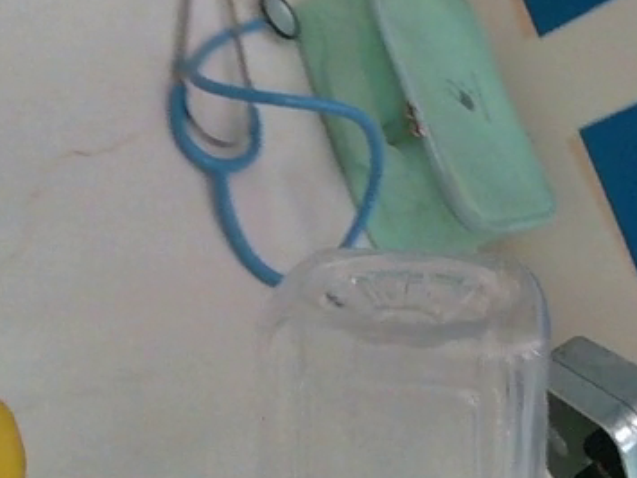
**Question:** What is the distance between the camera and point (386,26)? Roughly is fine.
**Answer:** Depth: 54cm.

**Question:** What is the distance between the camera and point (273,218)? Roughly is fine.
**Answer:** Depth: 49cm.

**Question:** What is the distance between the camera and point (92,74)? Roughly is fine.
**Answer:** Depth: 41cm.

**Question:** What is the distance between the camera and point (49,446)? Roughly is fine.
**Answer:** Depth: 32cm.

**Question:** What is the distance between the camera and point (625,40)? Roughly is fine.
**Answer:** Depth: 69cm.

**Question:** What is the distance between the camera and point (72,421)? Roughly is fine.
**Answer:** Depth: 33cm.

